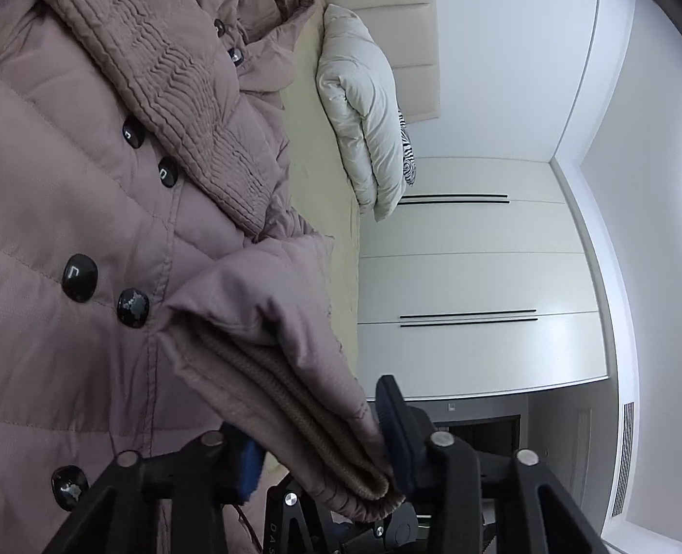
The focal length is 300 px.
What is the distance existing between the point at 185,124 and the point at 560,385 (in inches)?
92.88

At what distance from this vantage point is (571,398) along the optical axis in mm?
2206

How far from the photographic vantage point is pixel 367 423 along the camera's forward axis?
8.5 cm

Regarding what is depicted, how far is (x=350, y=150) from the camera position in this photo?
43.31 inches

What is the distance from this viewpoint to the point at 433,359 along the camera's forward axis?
1.89 m

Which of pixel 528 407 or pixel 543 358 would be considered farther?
pixel 528 407

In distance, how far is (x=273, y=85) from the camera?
35.2 centimetres

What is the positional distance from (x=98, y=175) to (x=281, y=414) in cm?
17.6

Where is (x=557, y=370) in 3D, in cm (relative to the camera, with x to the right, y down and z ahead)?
(156.3, 61.5, 164.3)

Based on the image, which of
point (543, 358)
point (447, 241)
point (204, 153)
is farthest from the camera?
point (447, 241)

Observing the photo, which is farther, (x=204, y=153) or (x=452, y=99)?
(x=452, y=99)

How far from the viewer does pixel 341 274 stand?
976 millimetres

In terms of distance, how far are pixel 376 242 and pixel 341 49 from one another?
60.52 inches

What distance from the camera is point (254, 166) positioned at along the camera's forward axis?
0.35 meters

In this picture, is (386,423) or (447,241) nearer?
(386,423)

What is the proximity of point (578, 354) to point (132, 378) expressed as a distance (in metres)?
2.45

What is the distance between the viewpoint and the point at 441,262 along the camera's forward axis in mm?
2116

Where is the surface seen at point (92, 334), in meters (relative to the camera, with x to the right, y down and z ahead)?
(-0.144, 0.029, 0.127)

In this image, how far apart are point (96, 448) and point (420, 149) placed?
8.868ft

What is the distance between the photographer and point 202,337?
0.281 feet

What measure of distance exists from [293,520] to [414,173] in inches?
66.38

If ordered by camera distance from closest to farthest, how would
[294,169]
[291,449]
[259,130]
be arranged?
1. [291,449]
2. [259,130]
3. [294,169]

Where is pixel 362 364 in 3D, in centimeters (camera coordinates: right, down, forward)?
(14.7, 59.2, 196.8)
